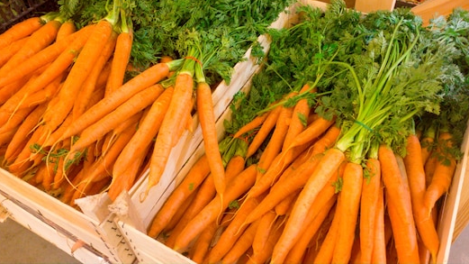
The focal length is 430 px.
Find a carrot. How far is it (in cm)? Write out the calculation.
Location: (419, 195)
Opposite edges: (409, 136), (433, 258)
Span in the image = sqrt((433 - 409)^2 + (258 - 136)^2) = 124 px
Real span: about 16.0 cm
Depth = focal length * real span / span in the image = 430 * 16.0 / 124 = 55.5 cm
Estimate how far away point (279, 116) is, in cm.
64.6
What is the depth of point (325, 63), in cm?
63.8
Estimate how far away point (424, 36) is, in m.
0.621
